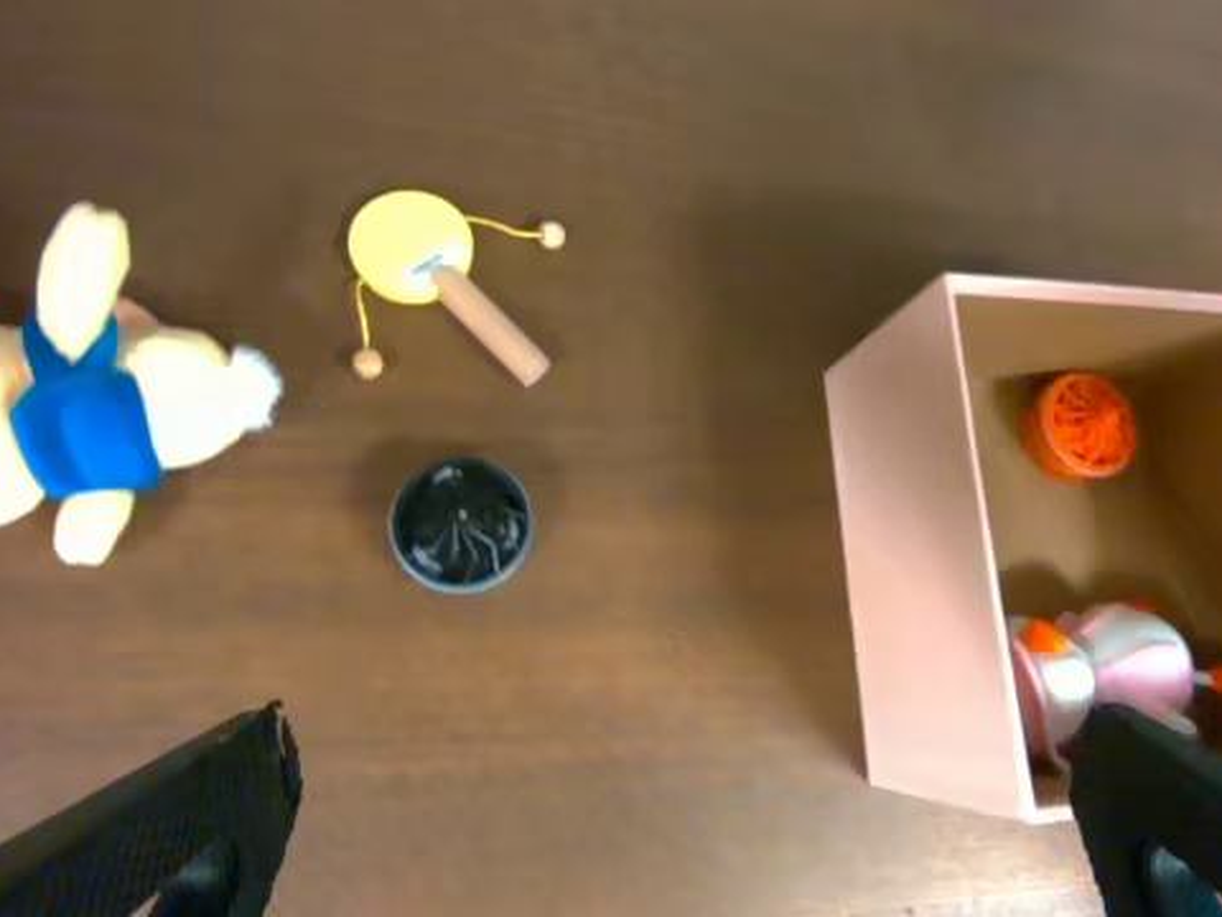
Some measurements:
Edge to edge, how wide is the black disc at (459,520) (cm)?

5.1 cm

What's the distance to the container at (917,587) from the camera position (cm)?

31.5 cm

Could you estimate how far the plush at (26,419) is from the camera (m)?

0.250 m

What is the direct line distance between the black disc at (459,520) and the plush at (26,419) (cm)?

13.5 cm

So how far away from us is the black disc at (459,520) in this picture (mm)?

307 mm

